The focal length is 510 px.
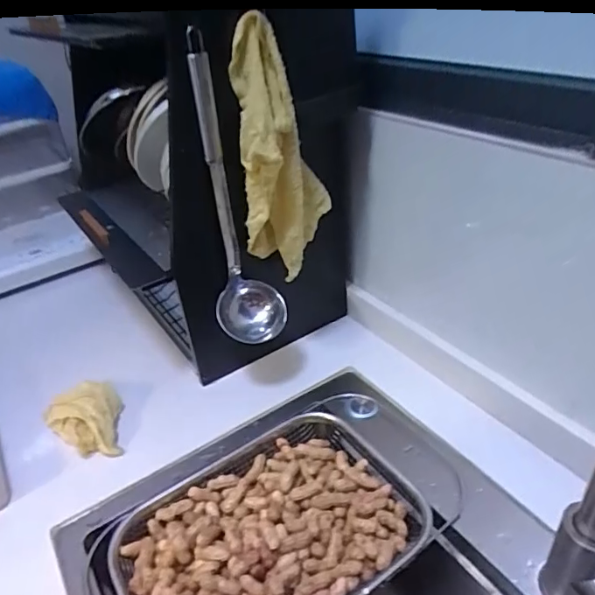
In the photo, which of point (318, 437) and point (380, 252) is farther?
point (380, 252)

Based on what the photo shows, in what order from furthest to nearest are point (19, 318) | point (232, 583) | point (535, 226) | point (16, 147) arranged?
point (16, 147) → point (19, 318) → point (535, 226) → point (232, 583)

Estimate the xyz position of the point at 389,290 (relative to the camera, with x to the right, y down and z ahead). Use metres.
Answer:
(0.160, -0.013, 0.875)

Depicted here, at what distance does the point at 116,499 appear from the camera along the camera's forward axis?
0.55 m

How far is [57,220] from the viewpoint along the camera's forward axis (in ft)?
3.01

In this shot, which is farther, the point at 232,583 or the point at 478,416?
the point at 478,416

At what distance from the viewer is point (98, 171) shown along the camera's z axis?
83.7cm

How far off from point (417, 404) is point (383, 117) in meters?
0.35

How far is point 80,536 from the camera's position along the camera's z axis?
52.2cm

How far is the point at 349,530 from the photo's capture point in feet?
1.73

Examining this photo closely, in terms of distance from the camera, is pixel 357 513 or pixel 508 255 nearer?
pixel 357 513

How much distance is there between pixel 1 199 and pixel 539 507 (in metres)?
1.19

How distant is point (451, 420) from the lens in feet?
2.06

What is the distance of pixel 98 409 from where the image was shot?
2.044ft

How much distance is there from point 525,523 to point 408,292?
17.79 inches

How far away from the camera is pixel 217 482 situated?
572 millimetres

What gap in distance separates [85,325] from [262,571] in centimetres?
56.4

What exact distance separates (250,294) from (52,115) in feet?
1.96

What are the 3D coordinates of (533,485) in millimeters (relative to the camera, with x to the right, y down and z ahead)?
(258, 206, 554)

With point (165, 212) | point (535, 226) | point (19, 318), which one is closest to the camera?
point (165, 212)

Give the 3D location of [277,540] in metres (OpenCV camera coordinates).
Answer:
(-0.020, 0.246, 0.512)

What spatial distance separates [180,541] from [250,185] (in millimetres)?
381

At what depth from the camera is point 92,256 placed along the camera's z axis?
36.74 inches
